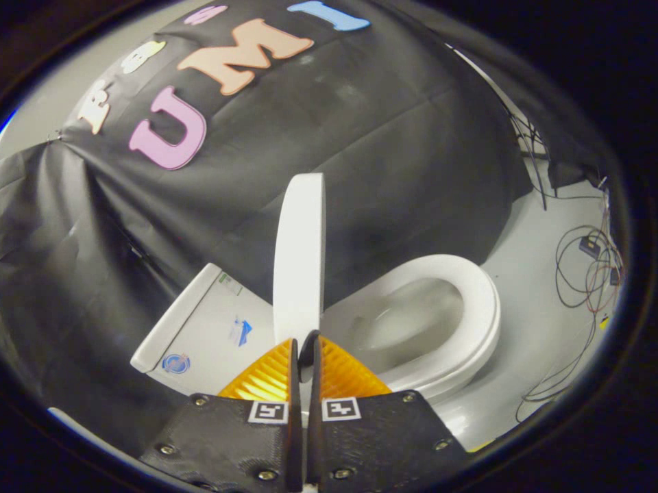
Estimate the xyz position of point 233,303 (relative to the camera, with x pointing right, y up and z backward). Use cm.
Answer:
(-11.1, -7.7, -23.7)

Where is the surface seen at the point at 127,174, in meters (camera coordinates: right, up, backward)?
(-0.443, 0.198, -0.325)

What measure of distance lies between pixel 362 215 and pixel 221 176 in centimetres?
26.9

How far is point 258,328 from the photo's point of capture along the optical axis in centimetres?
23.8

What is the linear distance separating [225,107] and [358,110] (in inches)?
9.20

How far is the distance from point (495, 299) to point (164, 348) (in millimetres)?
272

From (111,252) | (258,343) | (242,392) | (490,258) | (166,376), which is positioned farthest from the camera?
(490,258)

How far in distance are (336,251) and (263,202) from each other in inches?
6.78

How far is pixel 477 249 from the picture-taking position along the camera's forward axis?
447 millimetres

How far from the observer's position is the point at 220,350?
17.2 centimetres

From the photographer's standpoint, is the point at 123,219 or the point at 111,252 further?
the point at 123,219

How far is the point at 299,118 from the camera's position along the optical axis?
31.6 cm

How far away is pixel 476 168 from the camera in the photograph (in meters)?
0.358

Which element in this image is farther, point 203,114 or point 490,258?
point 490,258

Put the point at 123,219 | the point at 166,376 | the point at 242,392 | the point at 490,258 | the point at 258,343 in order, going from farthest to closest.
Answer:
the point at 490,258, the point at 123,219, the point at 258,343, the point at 166,376, the point at 242,392

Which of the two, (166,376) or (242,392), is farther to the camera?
(166,376)

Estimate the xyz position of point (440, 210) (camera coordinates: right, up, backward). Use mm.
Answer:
(215, 80, -391)

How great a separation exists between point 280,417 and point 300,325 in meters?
0.075

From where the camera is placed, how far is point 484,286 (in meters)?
0.157

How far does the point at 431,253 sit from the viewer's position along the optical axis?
0.434 m

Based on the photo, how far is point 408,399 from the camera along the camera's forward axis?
0.063 meters

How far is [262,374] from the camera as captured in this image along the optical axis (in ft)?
0.285

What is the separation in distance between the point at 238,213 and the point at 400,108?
37.0cm
